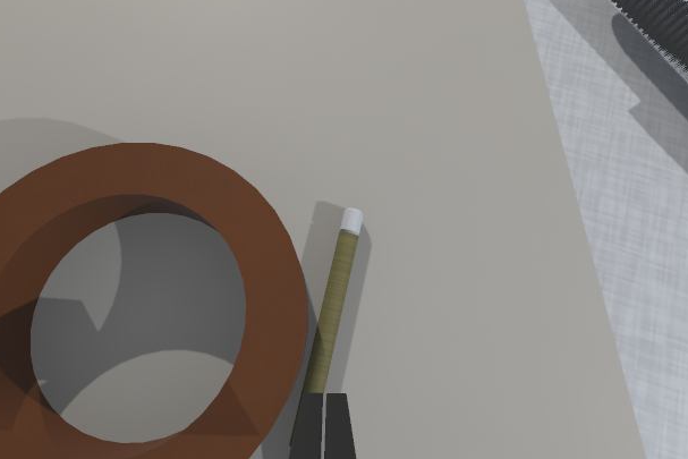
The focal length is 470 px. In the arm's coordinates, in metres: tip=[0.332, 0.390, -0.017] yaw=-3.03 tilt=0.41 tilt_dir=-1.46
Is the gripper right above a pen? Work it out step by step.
Pen: at (331, 306)
Going straight down, the gripper lands at: (324, 407)
Offset right in the picture ≈ 0.001 m
Offset up in the picture ≈ 0.033 m
Picture right, in the arm's axes = (cos(yaw), sin(yaw)) = (cos(-3.03), sin(-3.03)) = (-0.994, -0.111)
Picture up, in the arm's axes = (-sin(yaw), cos(yaw)) = (0.111, -0.994)
Move = offset right * picture right + offset up * picture up = 0.001 * (-0.994, -0.111) + 0.033 * (0.111, -0.994) = (0.003, -0.033) m
Target = tip + move = (0.332, 0.390) + (0.003, -0.033) = (0.335, 0.357) m
Distance to move = sqrt(0.003^2 + (-0.033)^2) = 0.033 m
Lined up (within 0.02 m)? 0.033 >= 0.02, so no
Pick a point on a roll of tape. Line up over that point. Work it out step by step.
Roll of tape: at (98, 201)
Going straight down, the gripper lands at: (324, 407)
Offset right in the picture ≈ -0.075 m
Offset up in the picture ≈ 0.063 m
Picture right, in the arm's axes = (cos(yaw), sin(yaw)) = (cos(-3.03), sin(-3.03)) = (-0.994, -0.111)
Picture up, in the arm's axes = (-sin(yaw), cos(yaw)) = (0.111, -0.994)
Move = offset right * picture right + offset up * picture up = -0.075 * (-0.994, -0.111) + 0.063 * (0.111, -0.994) = (0.082, -0.054) m
Target = tip + move = (0.332, 0.390) + (0.082, -0.054) = (0.414, 0.336) m
Distance to move = sqrt(0.082^2 + (-0.054)^2) = 0.098 m
Lined up before the move (within 0.02 m)? 0.098 >= 0.02, so no
